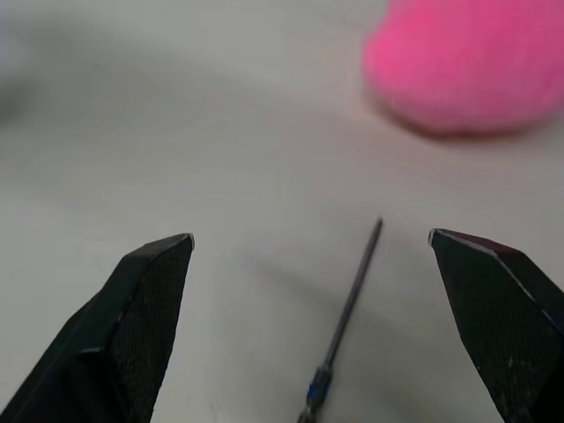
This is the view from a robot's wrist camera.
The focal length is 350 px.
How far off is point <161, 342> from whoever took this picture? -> Maybe 7.6 centimetres.
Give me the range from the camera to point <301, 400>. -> About 13.3 centimetres.
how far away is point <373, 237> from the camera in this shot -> 16.6 centimetres from the camera.
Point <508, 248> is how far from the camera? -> Depth: 7.6 centimetres.
